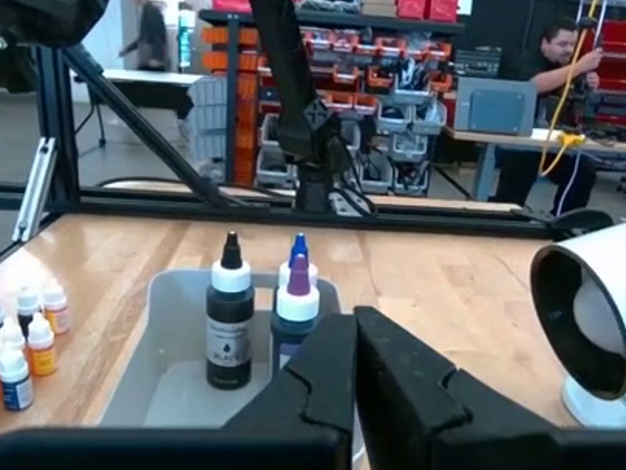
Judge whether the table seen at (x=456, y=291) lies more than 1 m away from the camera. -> no
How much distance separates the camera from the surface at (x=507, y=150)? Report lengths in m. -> 2.53
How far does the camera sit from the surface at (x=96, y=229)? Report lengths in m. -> 0.66
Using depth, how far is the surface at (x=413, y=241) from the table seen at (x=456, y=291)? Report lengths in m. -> 0.14
